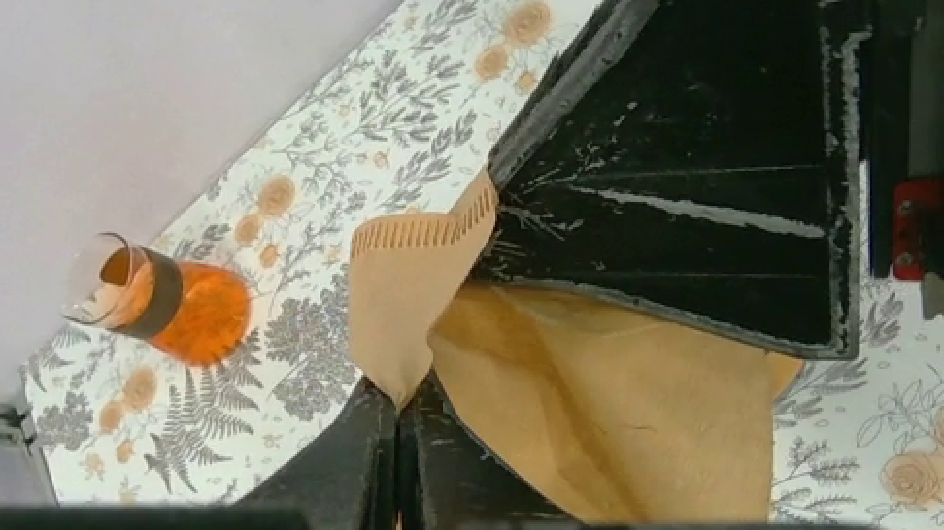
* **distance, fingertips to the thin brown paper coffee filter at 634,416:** 56 millimetres
